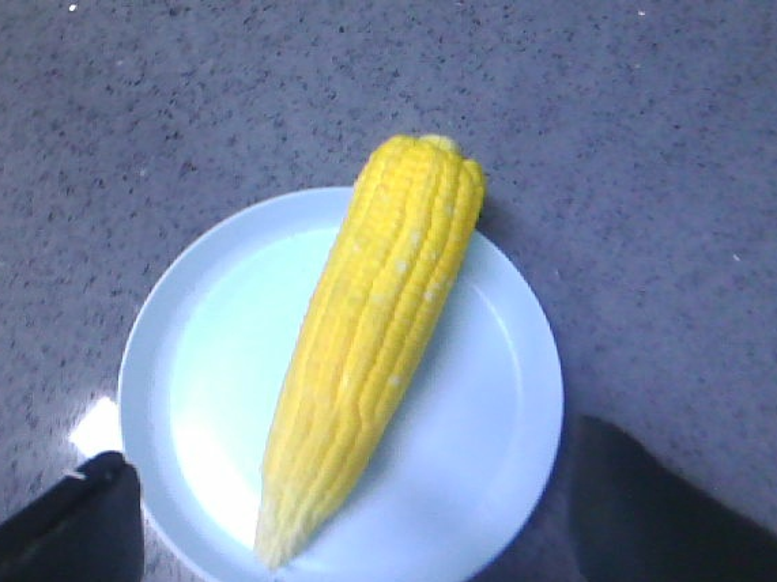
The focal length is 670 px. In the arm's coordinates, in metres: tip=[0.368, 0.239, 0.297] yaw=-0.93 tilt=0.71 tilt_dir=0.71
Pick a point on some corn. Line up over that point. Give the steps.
Corn: pixel (398, 252)
Where the gripper would land: (388, 527)
Error right in the image ≈ 0.009 m
Error up in the image ≈ 0.096 m
Image right, in the arm's axes = (cos(yaw), sin(yaw)) = (cos(-0.93), sin(-0.93)) = (0.598, -0.802)
Image up, in the arm's axes = (-sin(yaw), cos(yaw)) = (0.802, 0.598)
Move = error right × image right + error up × image up = 0.009 × (0.598, -0.802) + 0.096 × (0.802, 0.598) = (0.082, 0.050) m
Target = tip + move = (0.368, 0.239) + (0.082, 0.050) = (0.450, 0.289) m
Length of the move = √(0.082² + 0.050²) = 0.096 m
Already lined up (within 0.02 m)? 0.096 ≥ 0.02, so no
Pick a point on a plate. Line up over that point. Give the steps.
Plate: pixel (452, 483)
Where the gripper would land: (388, 527)
Error right in the image ≈ 0.028 m
Error up in the image ≈ 0.018 m
Image right, in the arm's axes = (cos(yaw), sin(yaw)) = (cos(-0.93), sin(-0.93)) = (0.598, -0.802)
Image up, in the arm's axes = (-sin(yaw), cos(yaw)) = (0.802, 0.598)
Move = error right × image right + error up × image up = 0.028 × (0.598, -0.802) + 0.018 × (0.802, 0.598) = (0.031, -0.012) m
Target = tip + move = (0.368, 0.239) + (0.031, -0.012) = (0.399, 0.227) m
Length of the move = √(0.031² + (-0.012)²) = 0.033 m
Already lined up (within 0.02 m)? 0.033 ≥ 0.02, so no
